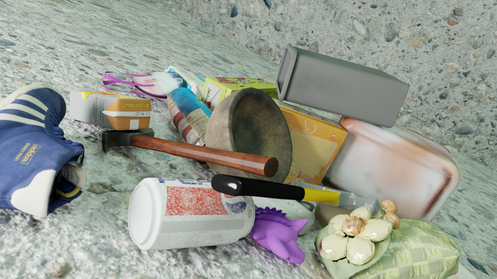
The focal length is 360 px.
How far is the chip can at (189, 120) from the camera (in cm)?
69.6
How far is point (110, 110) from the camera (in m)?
0.56
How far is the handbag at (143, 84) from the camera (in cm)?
82.6
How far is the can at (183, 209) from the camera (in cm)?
42.3
